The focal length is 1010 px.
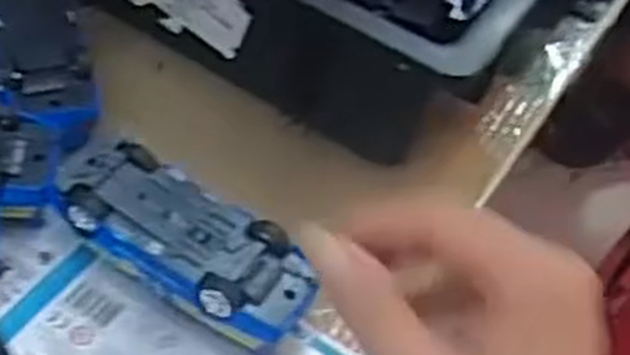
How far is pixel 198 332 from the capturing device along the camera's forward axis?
0.465 metres

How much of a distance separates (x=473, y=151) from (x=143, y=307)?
0.225 m

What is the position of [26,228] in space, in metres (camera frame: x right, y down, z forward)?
(-0.142, 0.025, 0.484)

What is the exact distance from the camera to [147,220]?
1.495 ft

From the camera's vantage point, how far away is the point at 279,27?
1.748 ft

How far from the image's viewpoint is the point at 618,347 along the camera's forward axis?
1235 millimetres

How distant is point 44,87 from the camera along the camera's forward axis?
0.512 meters

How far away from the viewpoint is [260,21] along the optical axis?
0.544 metres

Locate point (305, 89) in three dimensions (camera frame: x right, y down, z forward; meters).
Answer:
(-0.006, -0.048, 0.555)

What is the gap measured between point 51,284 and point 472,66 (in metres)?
0.223

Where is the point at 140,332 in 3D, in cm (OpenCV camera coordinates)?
(-8.1, 7.2, 46.0)

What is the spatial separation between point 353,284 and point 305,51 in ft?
0.709

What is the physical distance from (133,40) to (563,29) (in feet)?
0.955

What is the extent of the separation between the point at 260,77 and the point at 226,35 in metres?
0.030

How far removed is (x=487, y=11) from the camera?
1.765 ft

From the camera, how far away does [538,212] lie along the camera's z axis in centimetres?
170.1

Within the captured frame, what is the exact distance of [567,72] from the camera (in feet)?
2.188

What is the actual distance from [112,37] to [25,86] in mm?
88
